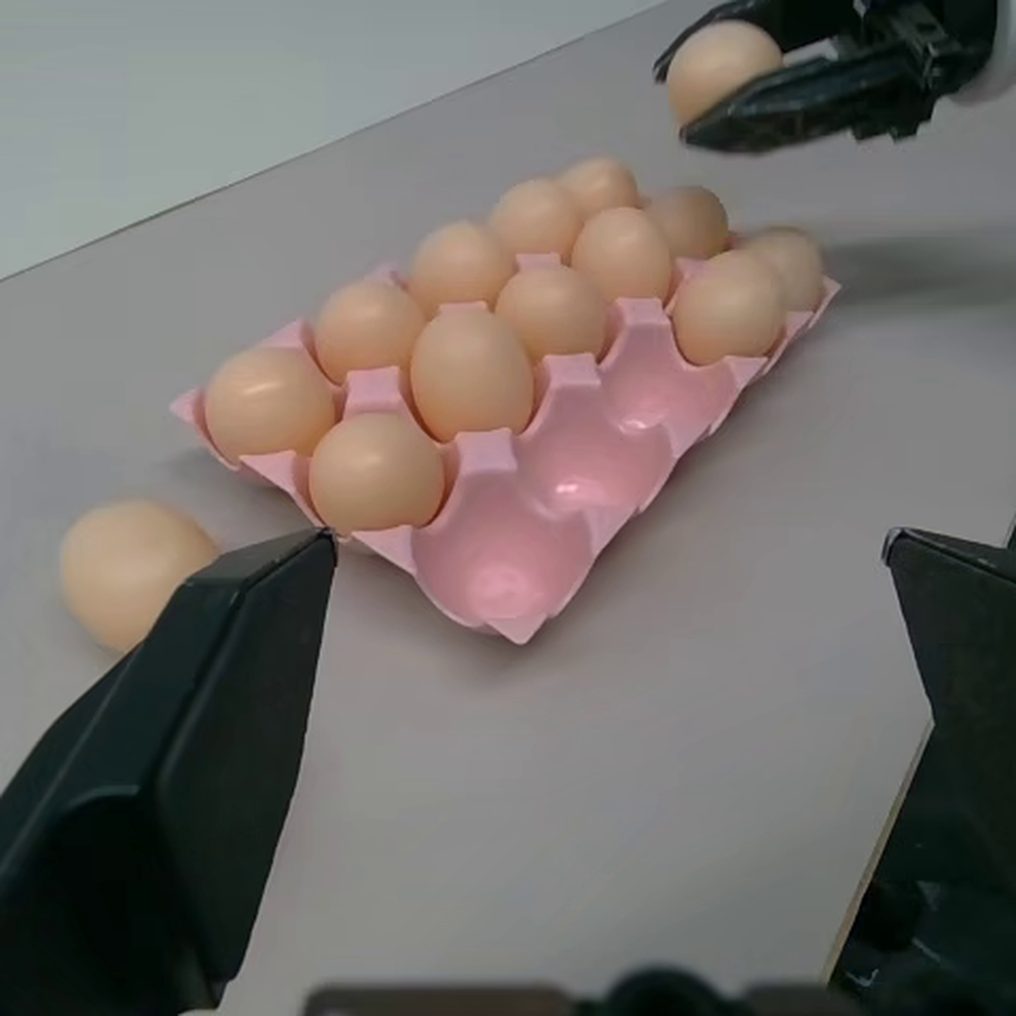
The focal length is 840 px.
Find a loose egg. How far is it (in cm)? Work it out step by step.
Position in the image: (132, 574)
Opposite edges: (75, 617), (173, 509)
Apparent size = sqrt((173 - 75)**2 + (617 - 509)**2) = 146 px
True size ~ 3.5 cm
Distance from the camera = focal length * true size / apparent size = 840 * 3.5 / 146 = 20.1 cm
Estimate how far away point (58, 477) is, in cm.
26.3
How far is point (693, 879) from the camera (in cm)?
19.6
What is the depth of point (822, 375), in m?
0.340
